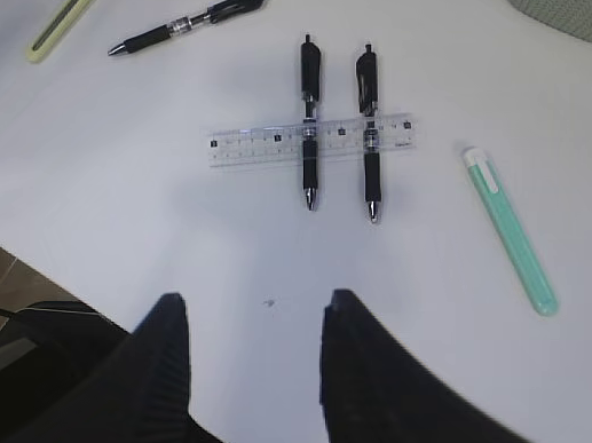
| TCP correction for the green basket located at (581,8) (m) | right: 0.247, up: 0.023 |
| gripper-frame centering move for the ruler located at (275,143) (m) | right: 0.025, down: 0.076 |
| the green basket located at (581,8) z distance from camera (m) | 0.412 |
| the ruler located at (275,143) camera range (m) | 0.441 |
